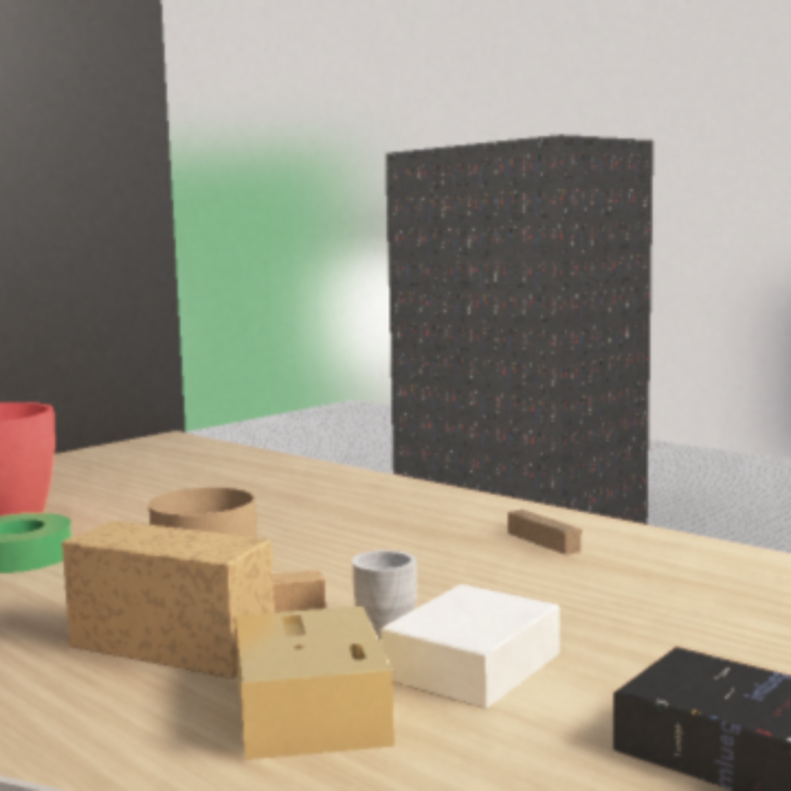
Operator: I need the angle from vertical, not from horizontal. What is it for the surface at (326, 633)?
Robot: 90 deg
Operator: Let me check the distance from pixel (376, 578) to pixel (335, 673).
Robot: 0.105 m
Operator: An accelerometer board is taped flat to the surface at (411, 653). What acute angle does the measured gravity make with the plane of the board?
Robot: 0 deg
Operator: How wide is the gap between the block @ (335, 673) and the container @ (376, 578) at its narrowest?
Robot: 0.035 m
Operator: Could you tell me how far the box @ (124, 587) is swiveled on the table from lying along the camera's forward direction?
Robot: 67 deg
